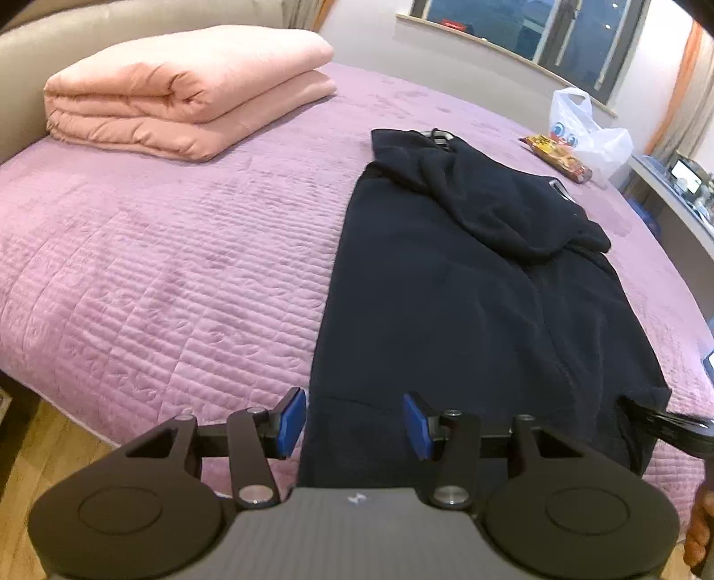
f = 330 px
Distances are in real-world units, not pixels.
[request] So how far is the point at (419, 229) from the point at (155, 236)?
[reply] Around 12.1 inches
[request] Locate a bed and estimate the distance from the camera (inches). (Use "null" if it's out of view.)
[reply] (156, 267), 11.4 inches
